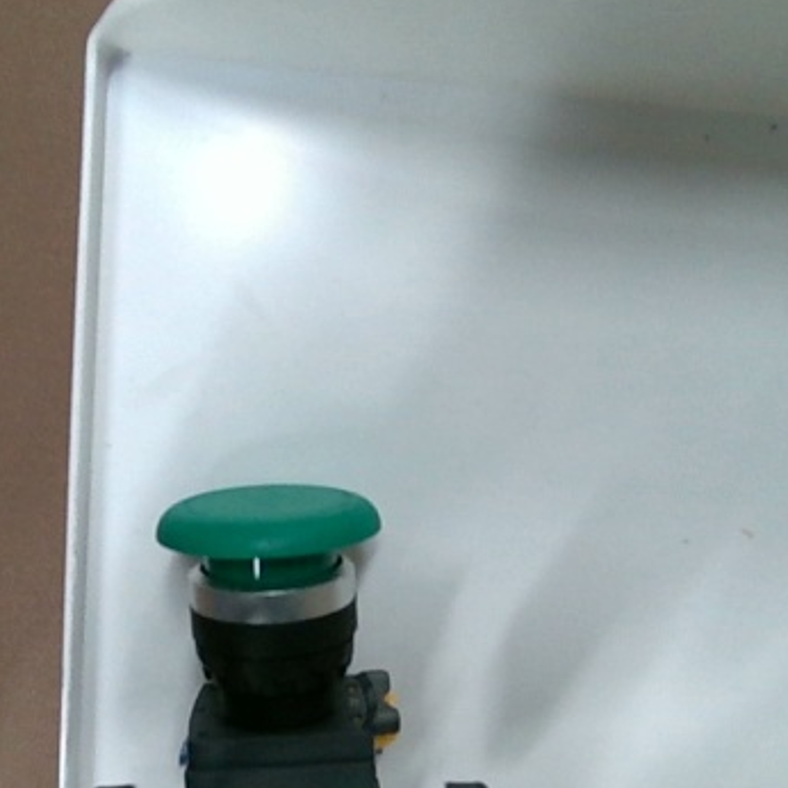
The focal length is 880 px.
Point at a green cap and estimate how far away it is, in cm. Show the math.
Location: (263, 534)
Endpoints: (158, 537), (370, 537)
Span in pixels = 370 - 158 = 212 px
Physical span ≈ 4.0 cm
Distance from the camera = focal length × physical span / span in pixels = 880 × 4.0 / 212 = 16.6 cm
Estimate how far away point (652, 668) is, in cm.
22.1
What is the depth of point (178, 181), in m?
0.207
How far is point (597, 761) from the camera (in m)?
0.224
